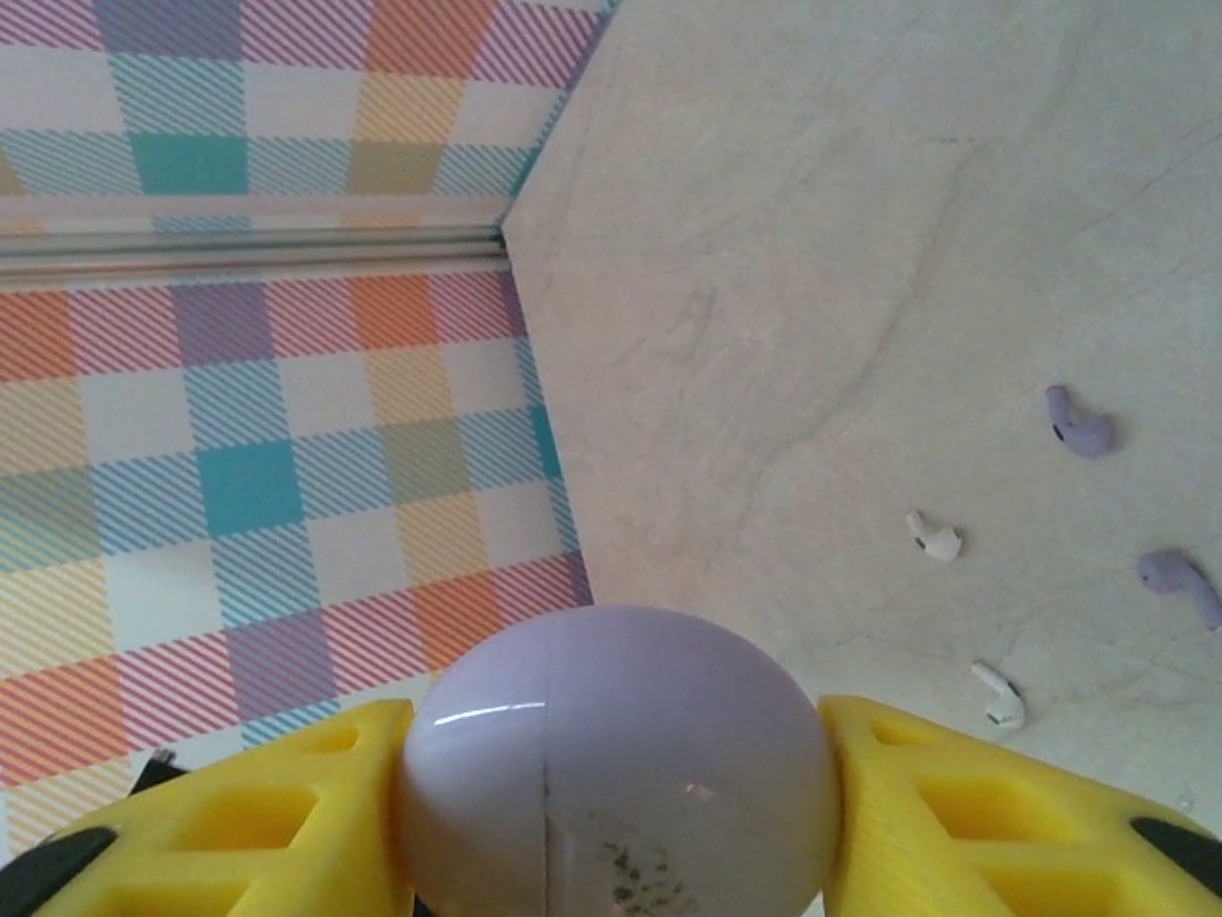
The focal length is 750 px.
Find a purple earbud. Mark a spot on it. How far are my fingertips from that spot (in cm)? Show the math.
Where the fingertips would meet: pixel (614, 744), depth ≈ 9.3 cm
Purple earbud: pixel (1089, 438), depth ≈ 28.7 cm
Forward = object depth - fingertip depth = 28.7 - 9.3 = 19.4 cm
Right of the fingertips ≈ 18.7 cm
Down from the fingertips ≈ -4.4 cm
Total distance = √(forward² + right² + down²) = √(19.4² + 18.7² + (-4.4)²) = 27.3 cm
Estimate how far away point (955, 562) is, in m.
0.360
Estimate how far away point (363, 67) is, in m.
0.592
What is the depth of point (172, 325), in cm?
74.6
